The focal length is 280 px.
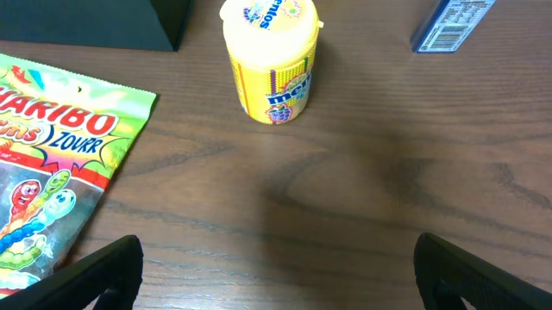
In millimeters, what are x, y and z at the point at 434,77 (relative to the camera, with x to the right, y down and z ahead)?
(141, -68, 244)

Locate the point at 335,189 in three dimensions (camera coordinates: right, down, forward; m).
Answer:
(0.046, 0.026, 0.209)

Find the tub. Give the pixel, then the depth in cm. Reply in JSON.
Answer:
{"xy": [269, 59], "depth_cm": 15.6}

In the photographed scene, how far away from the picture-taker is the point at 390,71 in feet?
0.81

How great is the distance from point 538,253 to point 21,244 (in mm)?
343

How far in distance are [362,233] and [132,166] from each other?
0.18 m

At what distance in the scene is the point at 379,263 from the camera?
0.19 meters

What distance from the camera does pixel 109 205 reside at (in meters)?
0.21

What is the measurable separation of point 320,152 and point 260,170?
0.162 feet

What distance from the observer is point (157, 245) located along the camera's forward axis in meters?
0.20

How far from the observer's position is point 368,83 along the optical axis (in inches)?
9.60

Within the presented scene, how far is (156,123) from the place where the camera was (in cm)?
23.5

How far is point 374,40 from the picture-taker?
0.26 metres

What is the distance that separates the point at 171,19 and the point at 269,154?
0.491 ft

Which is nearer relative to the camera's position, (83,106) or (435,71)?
(83,106)

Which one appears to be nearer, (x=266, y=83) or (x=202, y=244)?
(x=266, y=83)

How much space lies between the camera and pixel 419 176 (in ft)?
0.69

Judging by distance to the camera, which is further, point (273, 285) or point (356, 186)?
point (356, 186)
